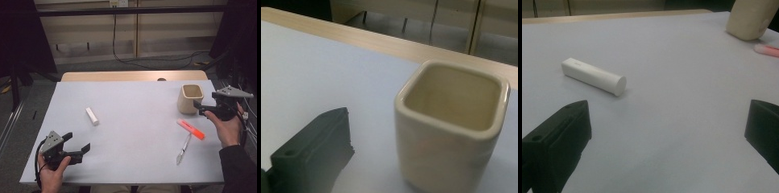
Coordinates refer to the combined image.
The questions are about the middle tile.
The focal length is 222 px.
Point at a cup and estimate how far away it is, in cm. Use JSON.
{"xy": [450, 130], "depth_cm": 14.8}
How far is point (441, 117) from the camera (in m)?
0.242
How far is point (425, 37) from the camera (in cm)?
183.3
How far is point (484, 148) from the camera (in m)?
0.151
